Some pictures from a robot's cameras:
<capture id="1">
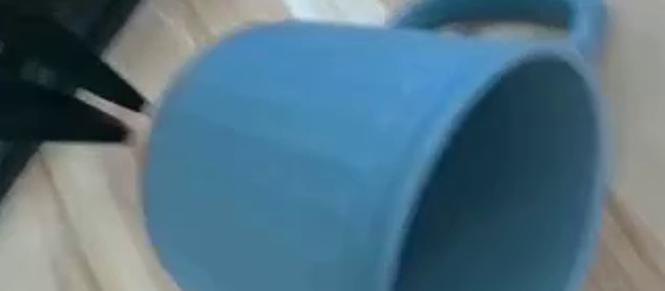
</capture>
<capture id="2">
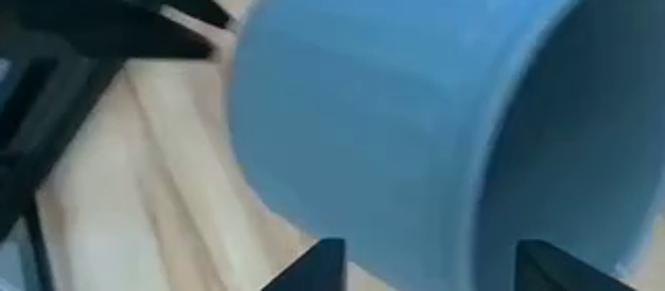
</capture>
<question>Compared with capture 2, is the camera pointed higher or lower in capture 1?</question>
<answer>Higher.</answer>
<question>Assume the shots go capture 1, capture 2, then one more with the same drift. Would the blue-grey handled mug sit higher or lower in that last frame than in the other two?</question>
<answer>Higher.</answer>
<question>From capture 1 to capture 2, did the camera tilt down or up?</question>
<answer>Down.</answer>
